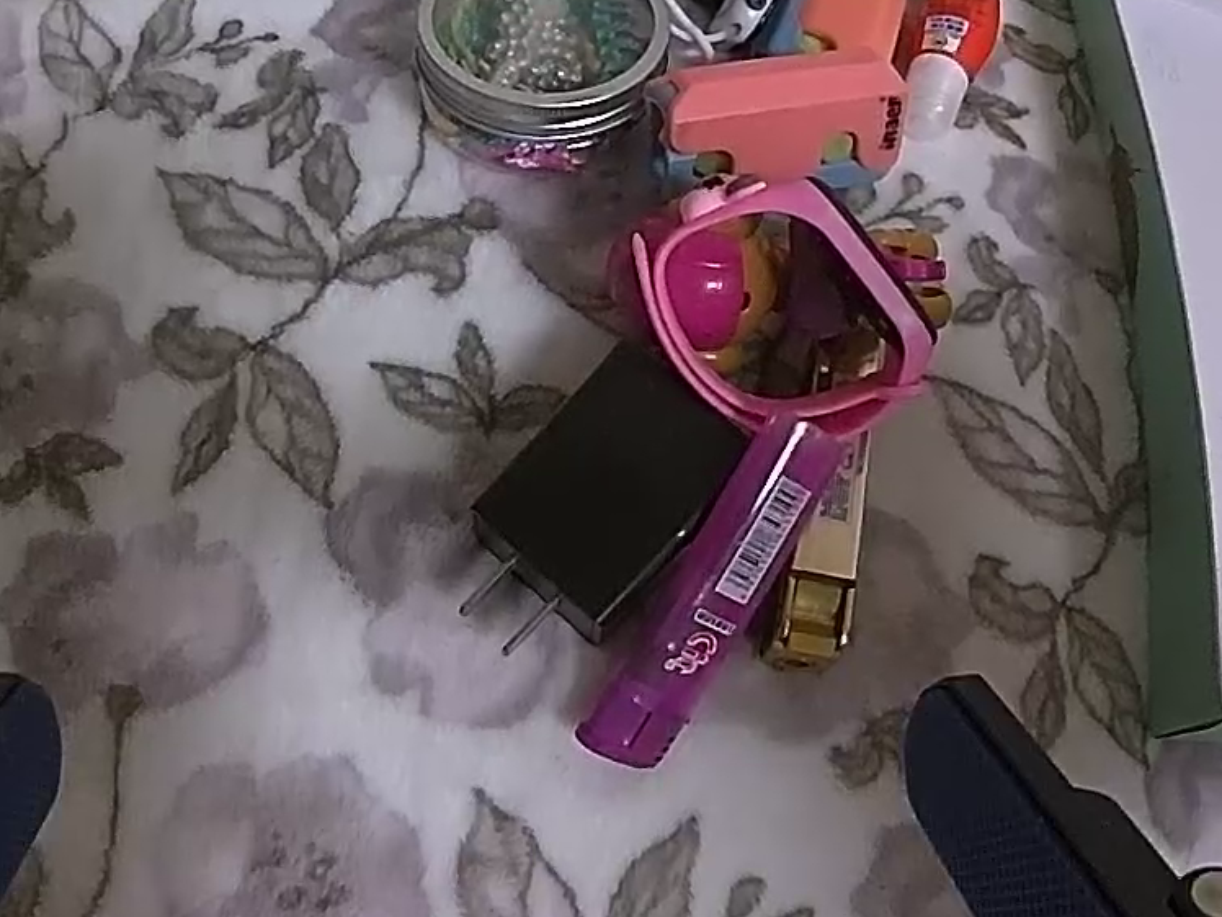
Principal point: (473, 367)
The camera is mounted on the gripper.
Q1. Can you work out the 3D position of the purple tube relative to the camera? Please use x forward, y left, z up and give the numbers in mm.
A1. (193, -47, -38)

